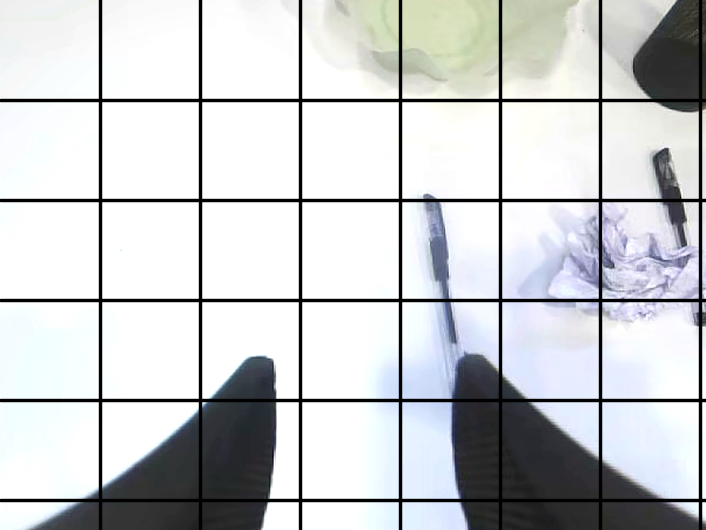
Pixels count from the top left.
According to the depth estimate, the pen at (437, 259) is 16.3 inches from the camera.
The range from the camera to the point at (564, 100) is 19.5 inches.
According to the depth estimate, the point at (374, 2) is 19.9 inches from the camera.
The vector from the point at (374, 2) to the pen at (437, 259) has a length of 9.8 inches.
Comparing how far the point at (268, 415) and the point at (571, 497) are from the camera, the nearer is the point at (571, 497).
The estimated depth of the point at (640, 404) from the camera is 15.6 inches.
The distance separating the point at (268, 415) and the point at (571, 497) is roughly 2.3 inches.
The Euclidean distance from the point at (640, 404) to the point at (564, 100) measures 10.1 inches.
